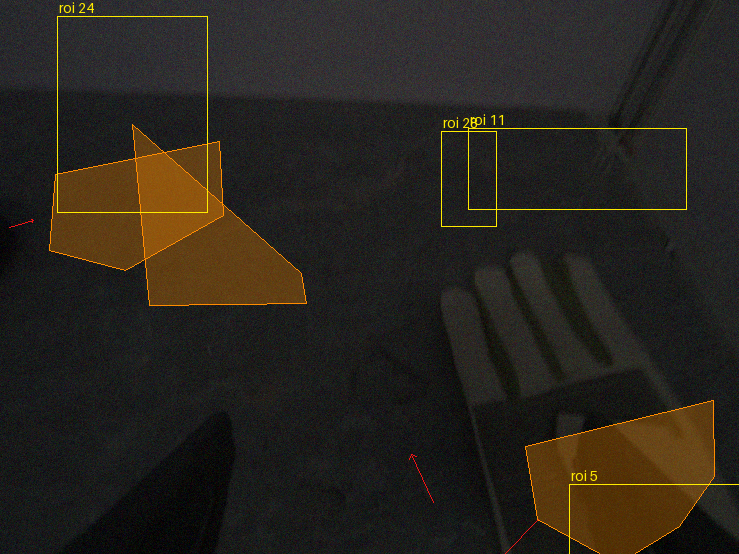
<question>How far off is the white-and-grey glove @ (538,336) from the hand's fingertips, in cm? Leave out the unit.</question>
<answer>19.6</answer>
